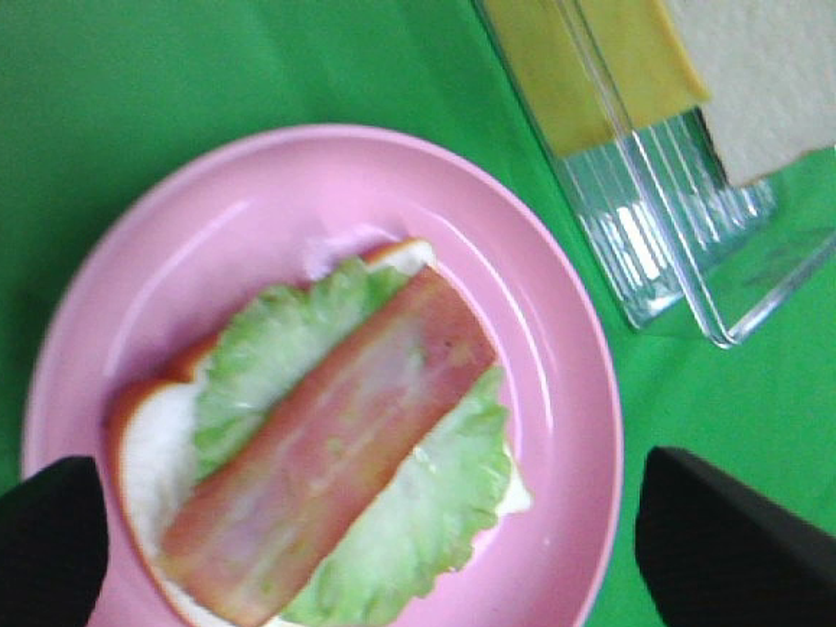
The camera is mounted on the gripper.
Determine the physical width of the strip.
a) 3.0 cm b) 4.4 cm
b
Length of the strip (longest side)?
a) 12.4 cm b) 24.9 cm c) 6.2 cm
a
What's the camera depth reading for the strip?
a) 20.8 cm b) 44.2 cm
a
